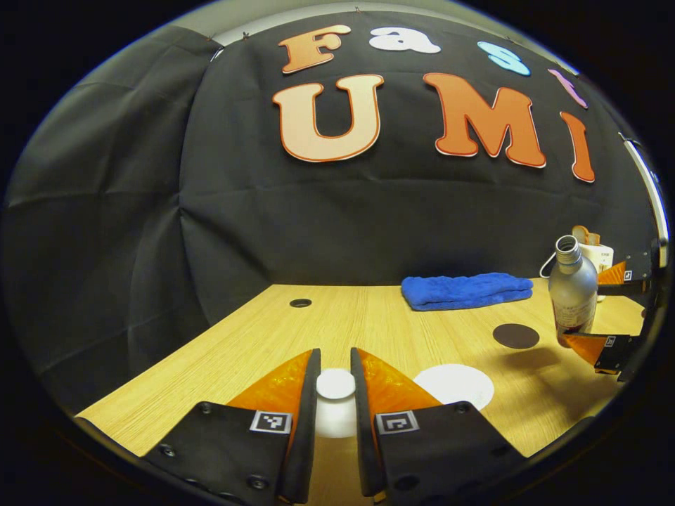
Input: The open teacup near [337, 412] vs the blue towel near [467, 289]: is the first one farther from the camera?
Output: nope
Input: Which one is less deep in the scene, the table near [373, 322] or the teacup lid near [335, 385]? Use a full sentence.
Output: For the table near [373, 322] versus the teacup lid near [335, 385], closer to the camera is the teacup lid.
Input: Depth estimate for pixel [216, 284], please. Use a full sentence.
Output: Seen from the camera, pixel [216, 284] lies at a depth of 64.8 cm.
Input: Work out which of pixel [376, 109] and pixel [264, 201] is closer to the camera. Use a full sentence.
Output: In this photo, of pixel [376, 109] and pixel [264, 201], the one closer to the camera is pixel [376, 109].
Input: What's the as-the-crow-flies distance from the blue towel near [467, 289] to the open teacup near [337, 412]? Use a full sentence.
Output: The distance of the blue towel near [467, 289] from the open teacup near [337, 412] is about 50.5 cm.
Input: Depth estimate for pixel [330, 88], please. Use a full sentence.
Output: In this image, the depth of pixel [330, 88] is roughly 49.5 cm.
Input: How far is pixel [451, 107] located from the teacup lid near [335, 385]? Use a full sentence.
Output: The vector from pixel [451, 107] to the teacup lid near [335, 385] has a length of 69.6 cm.
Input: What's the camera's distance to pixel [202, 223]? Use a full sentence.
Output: Seen from the camera, pixel [202, 223] lies at a depth of 59.7 cm.
